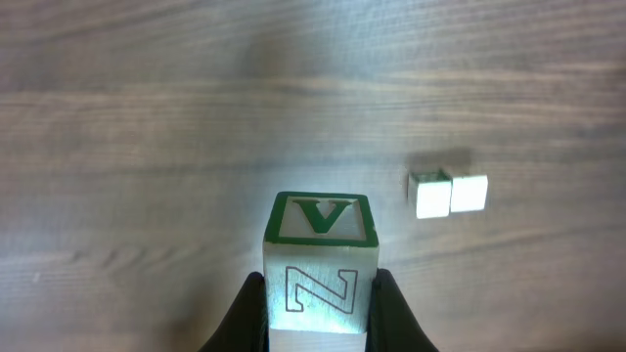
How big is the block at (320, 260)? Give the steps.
Real size ~ 3.8 cm
Edge pixels: (317, 330), (323, 194)
Size in pixels = sqrt((323 - 317)**2 + (330 - 194)**2) = 136 px
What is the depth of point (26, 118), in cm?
27.1
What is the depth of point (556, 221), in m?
0.324
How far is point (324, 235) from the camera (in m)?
0.079
